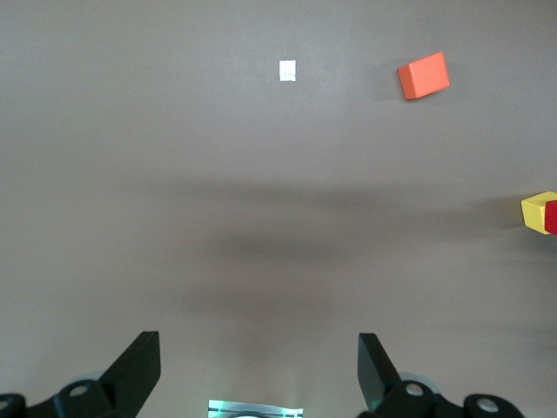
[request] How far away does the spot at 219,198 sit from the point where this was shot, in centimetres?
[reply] About 57.7 centimetres
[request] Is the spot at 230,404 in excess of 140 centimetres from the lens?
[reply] No
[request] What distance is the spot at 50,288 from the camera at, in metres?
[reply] About 0.628 metres
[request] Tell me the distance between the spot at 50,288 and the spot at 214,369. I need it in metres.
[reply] About 0.349 metres
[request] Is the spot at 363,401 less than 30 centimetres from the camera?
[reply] No
